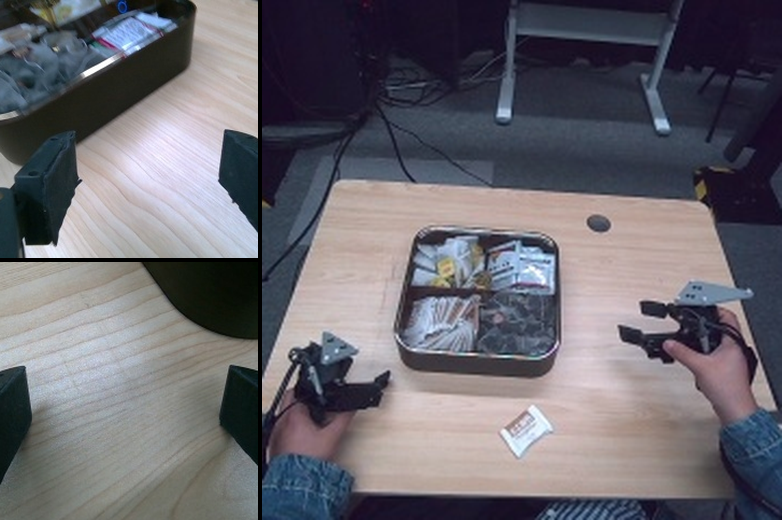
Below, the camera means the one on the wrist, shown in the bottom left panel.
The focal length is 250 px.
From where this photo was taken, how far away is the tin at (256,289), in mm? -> It's roughly 94 mm from the lens.
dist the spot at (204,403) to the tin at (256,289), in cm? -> Around 4.7 cm.
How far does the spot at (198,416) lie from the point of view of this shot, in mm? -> That's 105 mm.
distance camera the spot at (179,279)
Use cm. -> Approximately 11.2 cm.
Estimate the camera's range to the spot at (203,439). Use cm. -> Roughly 10.1 cm from the viewpoint.
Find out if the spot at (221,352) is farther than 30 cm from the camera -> No.
